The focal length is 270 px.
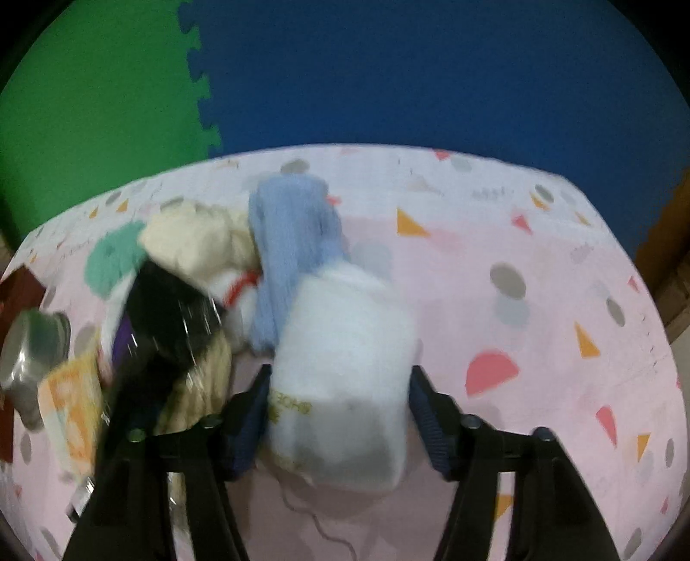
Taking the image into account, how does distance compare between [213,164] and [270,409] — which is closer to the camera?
[270,409]

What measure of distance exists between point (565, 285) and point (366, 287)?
0.185 metres

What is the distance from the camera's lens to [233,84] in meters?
0.219

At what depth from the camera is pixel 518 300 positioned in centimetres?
15.5

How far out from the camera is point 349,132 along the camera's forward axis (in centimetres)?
27.7

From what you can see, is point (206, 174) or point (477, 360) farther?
point (206, 174)

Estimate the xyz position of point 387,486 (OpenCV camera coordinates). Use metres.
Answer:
(0.018, 0.074, 0.084)

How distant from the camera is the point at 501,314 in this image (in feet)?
0.488

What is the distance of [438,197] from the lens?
22.2 centimetres

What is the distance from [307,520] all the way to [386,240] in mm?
180

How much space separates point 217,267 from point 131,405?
82 millimetres

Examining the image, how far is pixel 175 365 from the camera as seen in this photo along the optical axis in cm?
8.6

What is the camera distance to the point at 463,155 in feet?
0.912

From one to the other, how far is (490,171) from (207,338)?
33.7 cm

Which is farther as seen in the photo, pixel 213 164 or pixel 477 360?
pixel 213 164

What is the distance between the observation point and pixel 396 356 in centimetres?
9.8

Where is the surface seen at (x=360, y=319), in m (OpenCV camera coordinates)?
(0.008, 0.008, 0.098)

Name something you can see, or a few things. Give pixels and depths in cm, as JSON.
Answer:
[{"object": "blue cloth", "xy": [293, 242], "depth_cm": 12.0}, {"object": "white sock", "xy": [345, 371], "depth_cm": 9.0}]
